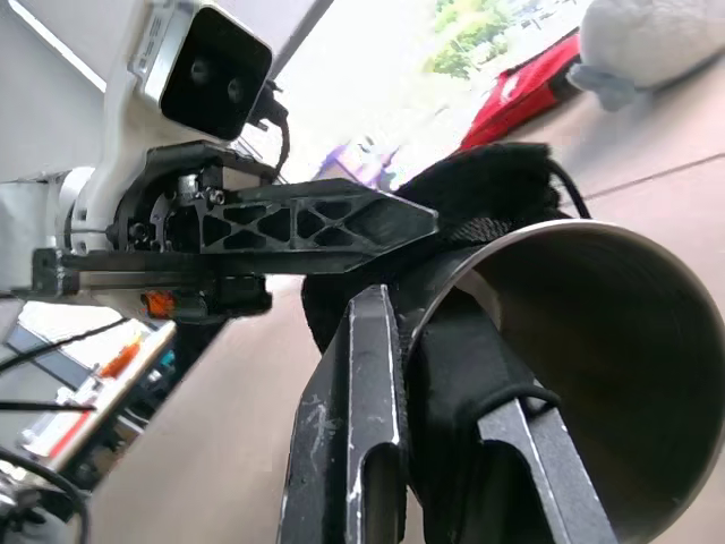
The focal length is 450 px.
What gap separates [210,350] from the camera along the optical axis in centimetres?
65.1

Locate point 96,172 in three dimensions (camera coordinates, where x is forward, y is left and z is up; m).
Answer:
(0.165, 0.098, 0.037)

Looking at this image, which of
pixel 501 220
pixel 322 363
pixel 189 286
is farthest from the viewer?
pixel 189 286

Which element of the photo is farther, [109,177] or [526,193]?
[109,177]

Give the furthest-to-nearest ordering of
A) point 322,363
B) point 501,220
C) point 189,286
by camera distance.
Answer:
point 189,286 > point 501,220 > point 322,363

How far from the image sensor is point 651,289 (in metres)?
0.089

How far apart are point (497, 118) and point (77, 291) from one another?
0.364 m

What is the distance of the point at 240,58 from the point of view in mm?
171

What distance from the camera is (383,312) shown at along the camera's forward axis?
74 millimetres

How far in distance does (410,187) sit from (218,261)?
7.2 cm

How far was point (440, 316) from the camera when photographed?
7.7 centimetres

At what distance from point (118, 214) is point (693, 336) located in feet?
0.565

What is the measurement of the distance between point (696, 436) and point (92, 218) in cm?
18.5

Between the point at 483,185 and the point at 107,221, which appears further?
the point at 107,221

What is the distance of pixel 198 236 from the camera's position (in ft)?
0.508

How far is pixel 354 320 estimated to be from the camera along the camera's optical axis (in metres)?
0.074

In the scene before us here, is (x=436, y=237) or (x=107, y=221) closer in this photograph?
(x=436, y=237)

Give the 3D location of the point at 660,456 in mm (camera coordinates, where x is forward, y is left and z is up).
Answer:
(90, -60, -37)

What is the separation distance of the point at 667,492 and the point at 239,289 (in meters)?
0.128

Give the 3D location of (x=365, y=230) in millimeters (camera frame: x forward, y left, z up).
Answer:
(119, -1, 11)

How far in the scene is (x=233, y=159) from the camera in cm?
16.1

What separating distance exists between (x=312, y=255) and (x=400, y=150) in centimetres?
43.9

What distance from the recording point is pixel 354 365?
6.5cm
